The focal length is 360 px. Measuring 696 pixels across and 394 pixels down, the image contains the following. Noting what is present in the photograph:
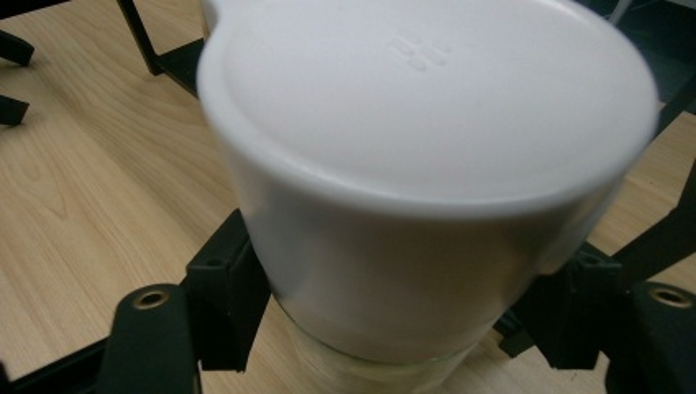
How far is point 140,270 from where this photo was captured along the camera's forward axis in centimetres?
22.7

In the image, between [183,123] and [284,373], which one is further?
[183,123]

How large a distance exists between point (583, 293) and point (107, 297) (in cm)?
24.4

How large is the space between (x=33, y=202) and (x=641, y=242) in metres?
0.35

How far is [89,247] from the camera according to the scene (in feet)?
0.77

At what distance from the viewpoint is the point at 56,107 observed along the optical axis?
1.041ft

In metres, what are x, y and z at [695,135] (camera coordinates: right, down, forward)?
(0.332, -0.059, 0.339)

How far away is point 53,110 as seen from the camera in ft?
1.03

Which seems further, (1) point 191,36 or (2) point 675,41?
(2) point 675,41

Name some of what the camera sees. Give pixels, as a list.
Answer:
- white-lidded jar (425, 164)

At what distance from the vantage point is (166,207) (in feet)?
0.84

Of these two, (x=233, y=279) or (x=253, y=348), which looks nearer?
(x=233, y=279)

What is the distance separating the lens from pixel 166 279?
22.4 cm

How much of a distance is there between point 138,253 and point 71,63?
10.07 inches

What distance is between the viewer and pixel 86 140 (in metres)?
0.29

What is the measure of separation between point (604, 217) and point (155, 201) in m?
0.34

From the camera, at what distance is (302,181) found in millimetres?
41

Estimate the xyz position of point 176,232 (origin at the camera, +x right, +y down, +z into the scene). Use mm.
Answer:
(-118, 24, 245)
